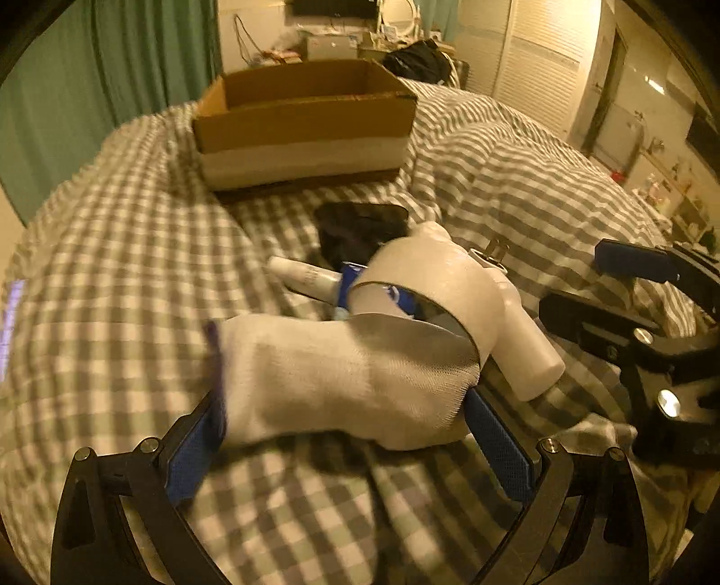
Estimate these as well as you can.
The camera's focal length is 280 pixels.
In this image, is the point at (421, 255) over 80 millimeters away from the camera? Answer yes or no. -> yes
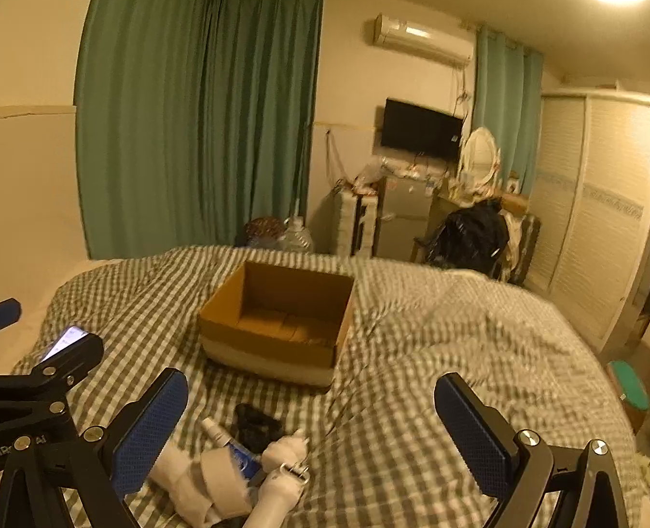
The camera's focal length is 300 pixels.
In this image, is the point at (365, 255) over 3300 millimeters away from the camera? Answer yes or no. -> no
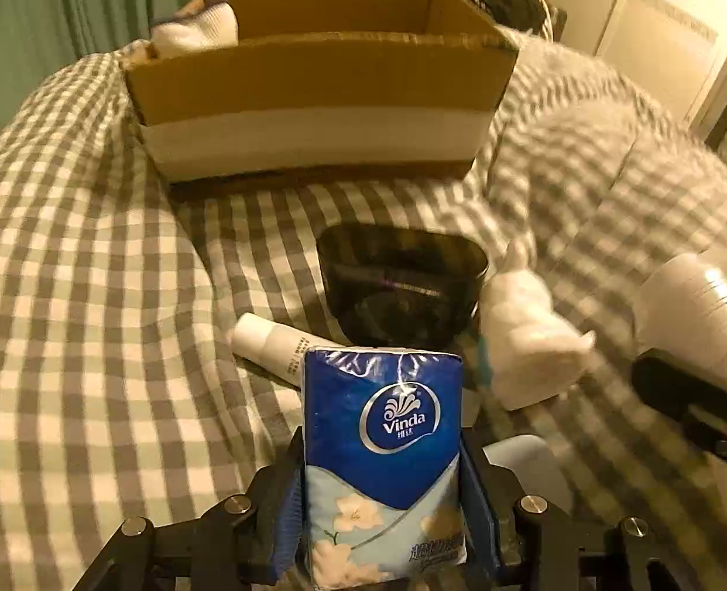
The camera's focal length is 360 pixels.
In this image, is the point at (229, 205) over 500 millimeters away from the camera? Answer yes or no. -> no
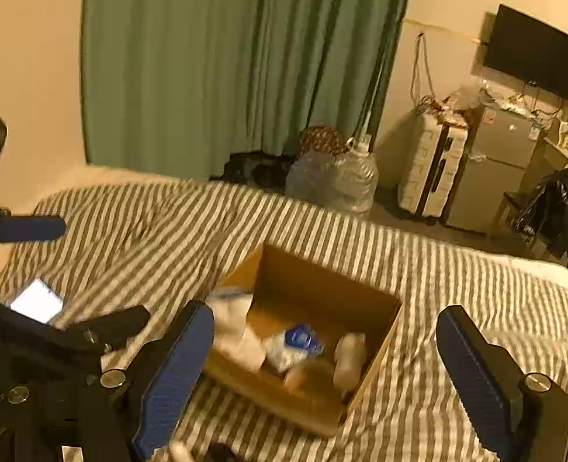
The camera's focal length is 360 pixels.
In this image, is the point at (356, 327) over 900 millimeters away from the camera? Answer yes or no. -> no
